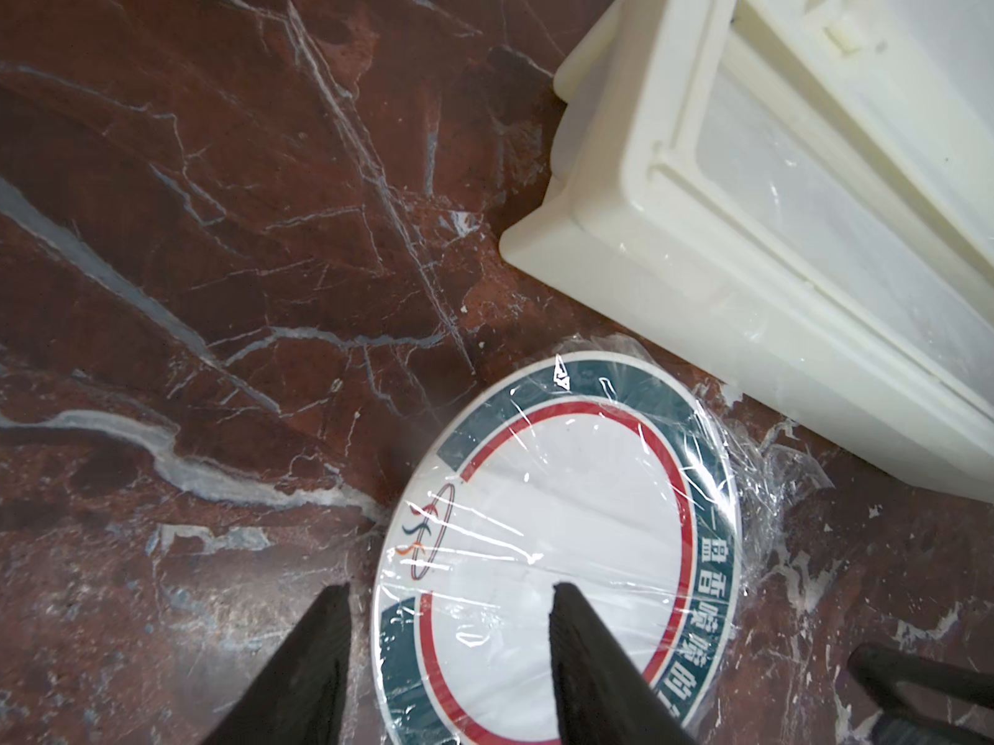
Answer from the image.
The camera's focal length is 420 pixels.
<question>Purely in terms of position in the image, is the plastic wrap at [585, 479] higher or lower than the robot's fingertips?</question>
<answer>higher</answer>
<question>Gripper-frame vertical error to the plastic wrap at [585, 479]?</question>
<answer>down by 35 millimeters</answer>
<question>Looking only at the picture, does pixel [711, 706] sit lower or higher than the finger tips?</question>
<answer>lower</answer>
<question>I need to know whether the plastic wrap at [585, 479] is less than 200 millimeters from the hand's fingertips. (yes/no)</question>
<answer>yes</answer>
